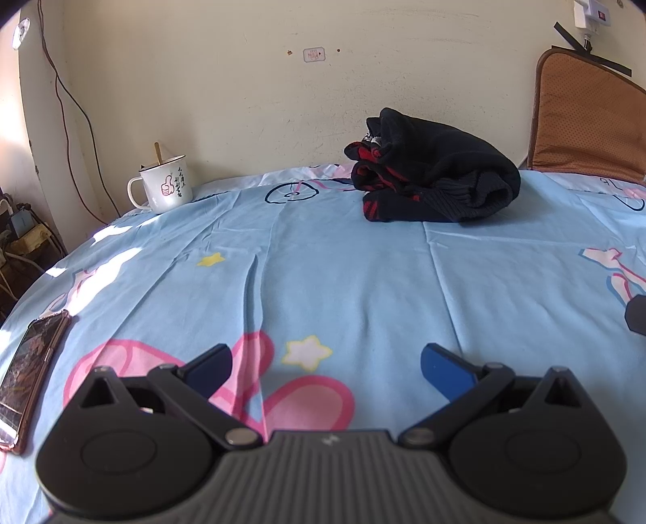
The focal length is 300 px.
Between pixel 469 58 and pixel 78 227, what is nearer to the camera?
pixel 469 58

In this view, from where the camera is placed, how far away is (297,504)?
0.041m

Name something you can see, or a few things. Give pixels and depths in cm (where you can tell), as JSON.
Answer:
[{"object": "white enamel mug", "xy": [164, 188], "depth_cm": 42.4}, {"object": "light blue sheet", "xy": [343, 274], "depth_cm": 22.5}, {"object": "phone", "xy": [28, 369]}]

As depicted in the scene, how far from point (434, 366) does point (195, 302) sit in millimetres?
178

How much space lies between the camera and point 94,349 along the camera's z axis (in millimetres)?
180

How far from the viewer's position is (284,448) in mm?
56

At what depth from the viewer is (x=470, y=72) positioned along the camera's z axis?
348 millimetres

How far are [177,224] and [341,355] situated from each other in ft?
1.035

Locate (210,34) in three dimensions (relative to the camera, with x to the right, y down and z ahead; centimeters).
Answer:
(-19.6, -40.1, 34.7)

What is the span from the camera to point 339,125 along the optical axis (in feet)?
1.423

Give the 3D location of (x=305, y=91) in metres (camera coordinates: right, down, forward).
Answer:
(-0.038, -0.290, 0.405)

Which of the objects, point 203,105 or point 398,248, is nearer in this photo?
point 398,248

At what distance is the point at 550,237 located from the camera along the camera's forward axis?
234 millimetres

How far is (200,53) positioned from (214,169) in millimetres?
221

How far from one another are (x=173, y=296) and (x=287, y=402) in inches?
5.87

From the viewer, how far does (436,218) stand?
27.5cm

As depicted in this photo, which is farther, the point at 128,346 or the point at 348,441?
the point at 128,346

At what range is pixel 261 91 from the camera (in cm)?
40.9
